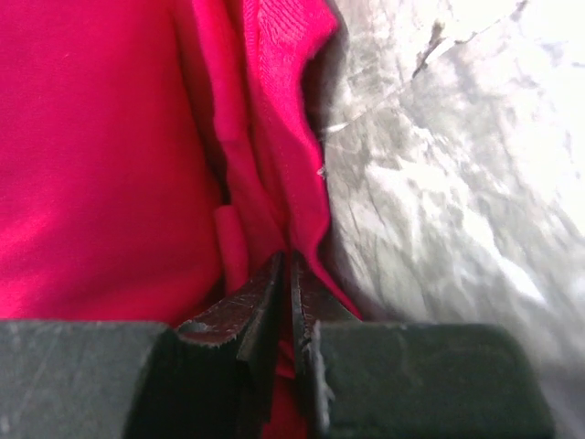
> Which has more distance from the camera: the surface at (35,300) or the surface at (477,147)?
surface at (35,300)
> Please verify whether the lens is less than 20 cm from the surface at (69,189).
Yes
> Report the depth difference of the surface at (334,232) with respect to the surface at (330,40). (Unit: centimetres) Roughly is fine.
3
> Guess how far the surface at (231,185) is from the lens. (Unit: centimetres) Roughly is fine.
12
